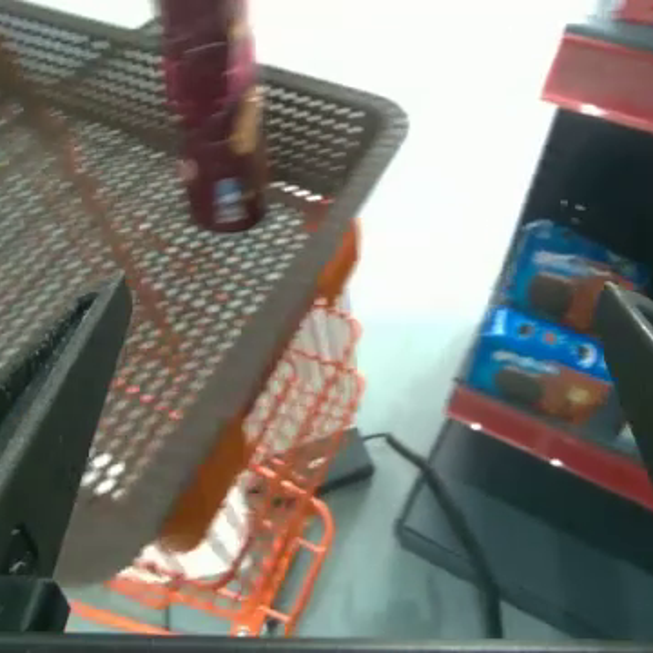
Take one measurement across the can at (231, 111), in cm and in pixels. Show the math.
Actual span: about 4.8 cm
Endpoints: (180, 118), (260, 108)
Apparent span = sqrt((260 - 180)^2 + (118 - 108)^2) = 81 px
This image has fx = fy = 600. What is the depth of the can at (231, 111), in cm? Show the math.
Distance = focal length * actual span / apparent span = 600 * 4.8 / 81 = 35.6 cm
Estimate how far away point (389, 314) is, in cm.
138.5
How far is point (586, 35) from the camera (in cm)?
37.7
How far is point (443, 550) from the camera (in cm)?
99.6
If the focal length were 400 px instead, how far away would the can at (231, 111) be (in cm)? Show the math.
Distance = focal length * actual span / apparent span = 400 * 4.8 / 81 = 23.7 cm
